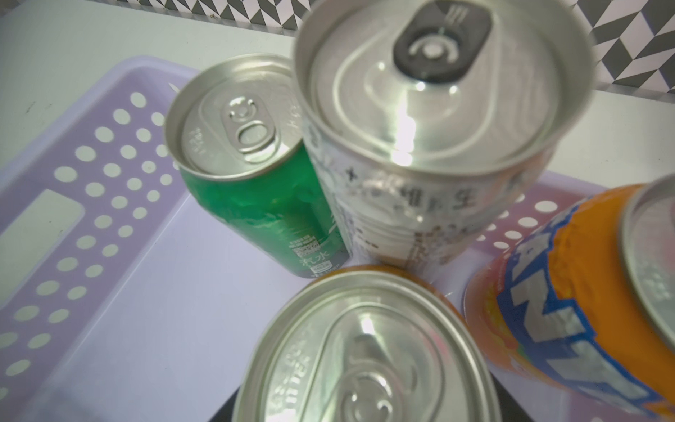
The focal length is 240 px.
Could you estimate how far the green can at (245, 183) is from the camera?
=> 82 millimeters
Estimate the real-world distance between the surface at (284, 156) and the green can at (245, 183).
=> 15 millimeters
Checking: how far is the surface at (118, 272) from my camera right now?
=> 194 millimeters
